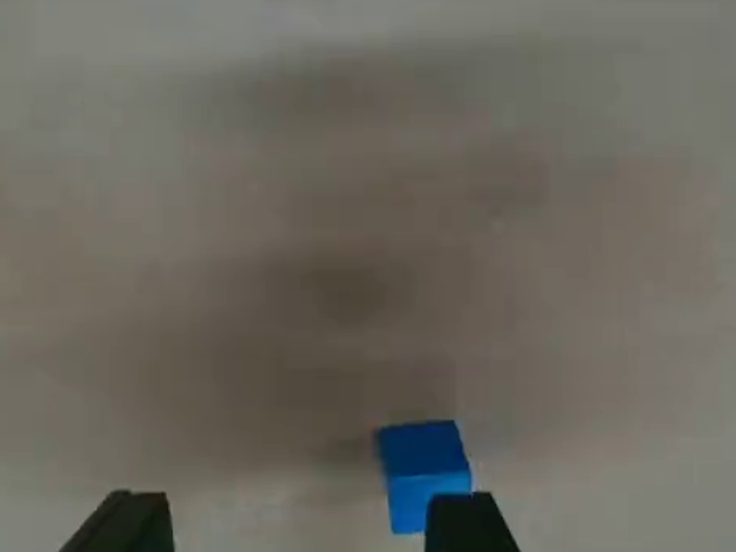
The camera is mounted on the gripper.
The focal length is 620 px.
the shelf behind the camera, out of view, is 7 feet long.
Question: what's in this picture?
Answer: a blue cube sits on a blurry greyish-brown surface, with two dark gripper fingers poking in at the bottom edge.

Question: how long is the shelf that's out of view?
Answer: 7 feet

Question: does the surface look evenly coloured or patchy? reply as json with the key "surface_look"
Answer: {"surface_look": "patchy"}

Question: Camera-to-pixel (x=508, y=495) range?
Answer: Approximately 43.3 cm.

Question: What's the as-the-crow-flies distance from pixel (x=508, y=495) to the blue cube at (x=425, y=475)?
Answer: Approximately 11.0 cm.

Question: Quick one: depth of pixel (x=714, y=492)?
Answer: Approximately 44.8 cm.

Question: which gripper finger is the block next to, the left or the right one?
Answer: the right one

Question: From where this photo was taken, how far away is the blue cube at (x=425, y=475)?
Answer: Approximately 35.5 cm.

